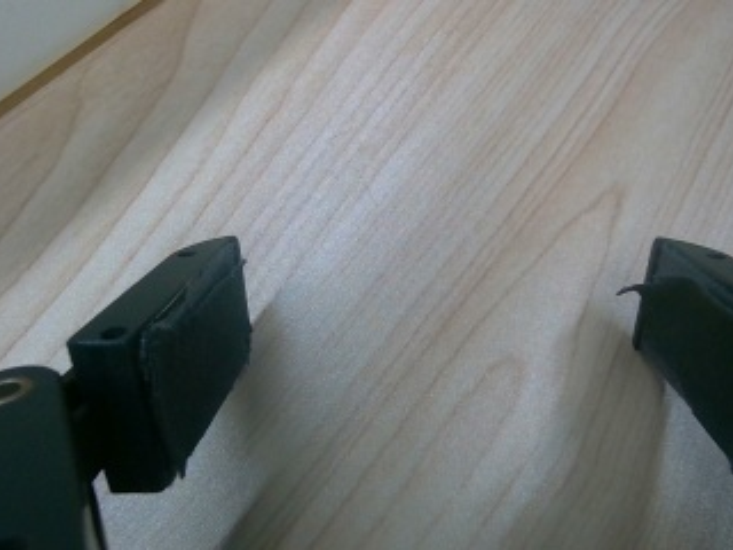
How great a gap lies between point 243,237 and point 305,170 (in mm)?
22

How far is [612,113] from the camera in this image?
0.399 feet

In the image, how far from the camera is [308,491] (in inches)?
3.54

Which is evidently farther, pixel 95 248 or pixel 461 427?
pixel 95 248

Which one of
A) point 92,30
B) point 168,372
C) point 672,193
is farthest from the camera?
point 92,30

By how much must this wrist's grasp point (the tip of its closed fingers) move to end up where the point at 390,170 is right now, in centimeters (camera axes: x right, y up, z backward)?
(-1.3, 2.7, -0.7)

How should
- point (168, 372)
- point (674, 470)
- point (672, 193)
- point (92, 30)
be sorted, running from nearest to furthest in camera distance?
point (168, 372), point (674, 470), point (672, 193), point (92, 30)

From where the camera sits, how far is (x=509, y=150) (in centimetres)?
11.9

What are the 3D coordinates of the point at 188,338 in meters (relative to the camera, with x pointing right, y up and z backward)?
(-0.023, -0.008, -0.068)

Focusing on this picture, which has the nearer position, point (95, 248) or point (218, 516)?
point (218, 516)

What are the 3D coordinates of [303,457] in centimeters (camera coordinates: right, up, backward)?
(-1.1, -3.4, -9.2)

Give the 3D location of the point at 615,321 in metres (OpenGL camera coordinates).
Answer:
(0.051, -0.010, -0.099)

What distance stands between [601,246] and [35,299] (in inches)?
4.80

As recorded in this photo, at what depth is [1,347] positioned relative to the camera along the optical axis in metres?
0.106

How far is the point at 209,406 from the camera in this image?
73 mm

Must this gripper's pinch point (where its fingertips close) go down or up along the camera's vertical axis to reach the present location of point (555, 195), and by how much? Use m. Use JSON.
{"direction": "up", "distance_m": 0.020}

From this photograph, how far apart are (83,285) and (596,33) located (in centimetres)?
14.5

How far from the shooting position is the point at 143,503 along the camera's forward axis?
0.091 metres

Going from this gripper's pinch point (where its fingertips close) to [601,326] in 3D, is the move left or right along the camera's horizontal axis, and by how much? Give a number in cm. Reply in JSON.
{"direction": "right", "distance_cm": 3.0}

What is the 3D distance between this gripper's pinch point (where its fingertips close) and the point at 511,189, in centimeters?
2.7

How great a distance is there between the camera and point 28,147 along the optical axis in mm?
127

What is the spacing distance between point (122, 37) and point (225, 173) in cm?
5.7

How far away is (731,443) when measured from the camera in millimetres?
60

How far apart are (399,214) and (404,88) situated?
0.038m

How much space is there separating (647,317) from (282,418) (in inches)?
2.84

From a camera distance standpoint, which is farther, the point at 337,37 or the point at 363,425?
the point at 337,37

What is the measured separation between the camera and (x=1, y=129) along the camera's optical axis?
0.426 ft
